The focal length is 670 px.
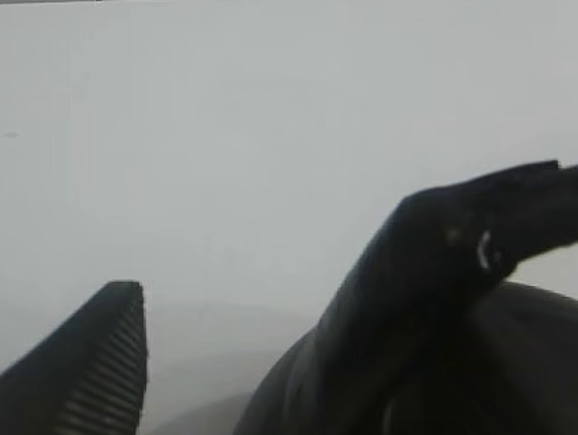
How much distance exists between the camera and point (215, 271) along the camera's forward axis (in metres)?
0.250

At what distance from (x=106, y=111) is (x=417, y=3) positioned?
0.690ft

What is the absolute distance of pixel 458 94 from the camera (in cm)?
34.0

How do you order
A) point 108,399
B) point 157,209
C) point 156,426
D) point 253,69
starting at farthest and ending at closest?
point 253,69
point 157,209
point 156,426
point 108,399

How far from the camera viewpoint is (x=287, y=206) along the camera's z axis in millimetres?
276

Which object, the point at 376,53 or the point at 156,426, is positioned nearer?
the point at 156,426

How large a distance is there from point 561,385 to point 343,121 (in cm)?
24.3

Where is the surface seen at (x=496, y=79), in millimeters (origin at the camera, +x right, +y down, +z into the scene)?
(110, -73, 352)

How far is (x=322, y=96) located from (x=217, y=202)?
0.091 metres

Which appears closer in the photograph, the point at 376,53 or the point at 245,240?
the point at 245,240

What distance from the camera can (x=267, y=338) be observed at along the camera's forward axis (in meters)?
0.232

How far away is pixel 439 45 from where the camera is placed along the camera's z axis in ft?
1.229

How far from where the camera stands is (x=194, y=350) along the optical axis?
8.94 inches

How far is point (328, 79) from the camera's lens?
343 mm

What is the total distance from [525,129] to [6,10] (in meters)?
0.288

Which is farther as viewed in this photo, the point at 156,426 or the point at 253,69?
the point at 253,69

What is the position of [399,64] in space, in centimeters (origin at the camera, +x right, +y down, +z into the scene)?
(6.0, -8.3, 35.7)

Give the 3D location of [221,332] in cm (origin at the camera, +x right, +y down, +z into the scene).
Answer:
(-2.3, 3.9, 23.2)

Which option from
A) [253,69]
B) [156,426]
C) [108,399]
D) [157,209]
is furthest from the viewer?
[253,69]

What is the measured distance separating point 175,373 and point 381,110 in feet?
0.553

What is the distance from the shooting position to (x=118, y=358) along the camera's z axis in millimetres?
107

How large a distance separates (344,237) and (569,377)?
7.07 inches

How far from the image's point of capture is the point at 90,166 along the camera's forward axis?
285 mm
